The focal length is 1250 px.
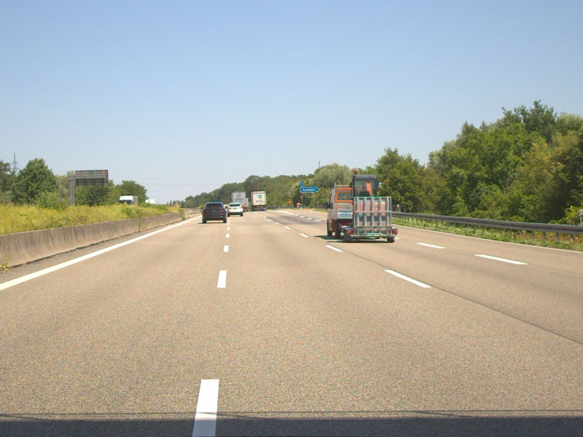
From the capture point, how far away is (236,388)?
1036 centimetres

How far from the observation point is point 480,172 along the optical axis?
79.2 m

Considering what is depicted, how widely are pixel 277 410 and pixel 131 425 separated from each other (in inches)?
47.7

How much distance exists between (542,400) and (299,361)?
3080 millimetres

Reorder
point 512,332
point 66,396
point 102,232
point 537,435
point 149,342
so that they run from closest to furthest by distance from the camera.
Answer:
point 537,435 → point 66,396 → point 149,342 → point 512,332 → point 102,232

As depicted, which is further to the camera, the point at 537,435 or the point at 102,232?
the point at 102,232

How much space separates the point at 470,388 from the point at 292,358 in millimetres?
2340

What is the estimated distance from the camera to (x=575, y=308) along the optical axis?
726 inches

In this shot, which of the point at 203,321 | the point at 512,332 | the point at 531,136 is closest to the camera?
the point at 512,332

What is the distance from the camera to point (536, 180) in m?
66.2

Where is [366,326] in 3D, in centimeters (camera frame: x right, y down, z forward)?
(94, 135, 1575)

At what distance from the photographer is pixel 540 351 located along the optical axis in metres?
13.1

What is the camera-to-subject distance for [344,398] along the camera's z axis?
988cm

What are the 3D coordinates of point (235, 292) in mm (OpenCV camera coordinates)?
(-954, 1261, 21299)

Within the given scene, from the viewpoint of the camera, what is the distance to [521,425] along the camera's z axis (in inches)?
341

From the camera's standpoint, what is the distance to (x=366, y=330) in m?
15.2

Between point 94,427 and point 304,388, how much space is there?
238 cm

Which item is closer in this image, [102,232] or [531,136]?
[102,232]

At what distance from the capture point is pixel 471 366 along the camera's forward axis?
1184 cm

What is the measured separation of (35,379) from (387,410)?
3.36 meters

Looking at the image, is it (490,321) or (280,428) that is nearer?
(280,428)

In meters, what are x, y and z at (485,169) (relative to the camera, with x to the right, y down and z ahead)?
(12.12, -3.06, 78.42)

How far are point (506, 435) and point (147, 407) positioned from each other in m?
2.76
